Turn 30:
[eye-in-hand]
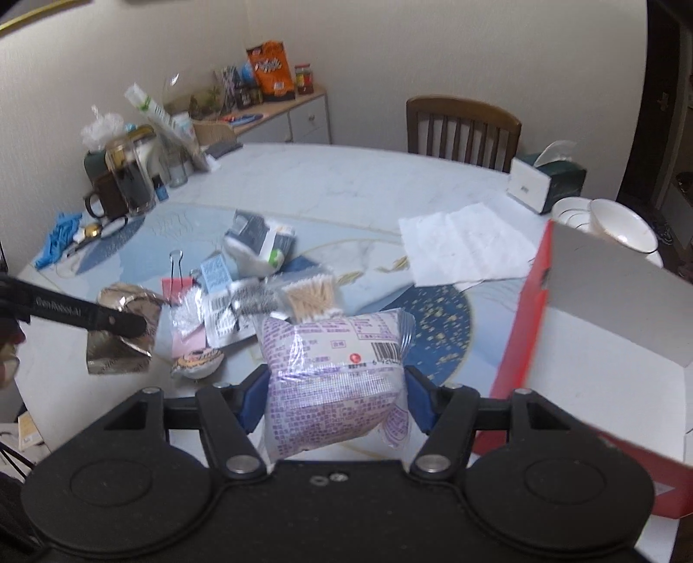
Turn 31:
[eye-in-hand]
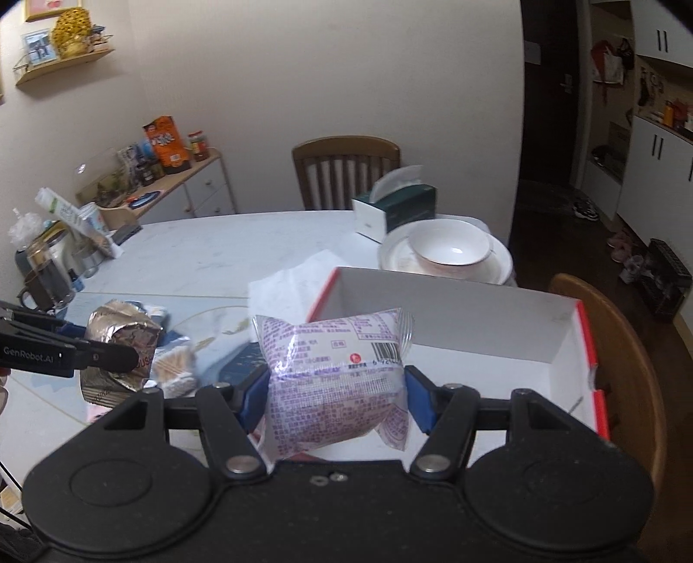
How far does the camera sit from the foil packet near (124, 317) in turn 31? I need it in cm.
20.8 cm
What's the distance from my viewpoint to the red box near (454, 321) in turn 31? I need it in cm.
35.4 cm
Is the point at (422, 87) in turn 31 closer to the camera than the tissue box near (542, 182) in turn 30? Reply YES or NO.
NO
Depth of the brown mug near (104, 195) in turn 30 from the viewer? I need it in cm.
54.6 cm
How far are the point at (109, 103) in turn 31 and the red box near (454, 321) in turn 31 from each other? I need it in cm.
150.1 cm
